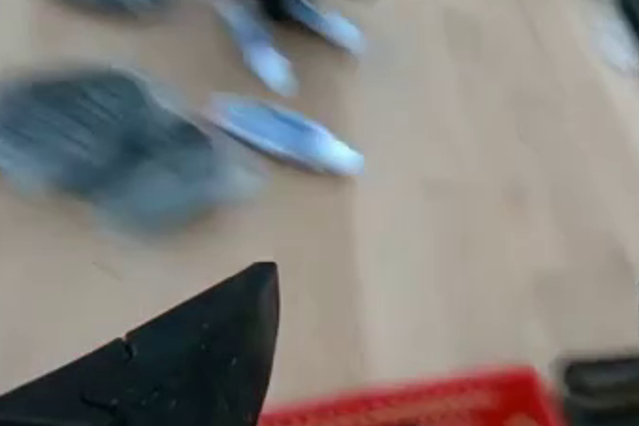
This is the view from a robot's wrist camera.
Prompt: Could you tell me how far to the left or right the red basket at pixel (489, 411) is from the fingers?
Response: 3.0cm to the right.

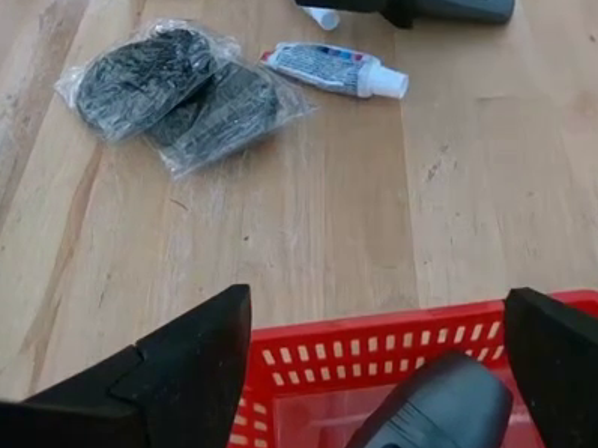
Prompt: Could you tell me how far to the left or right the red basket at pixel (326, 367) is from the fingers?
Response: 1.1cm to the left.

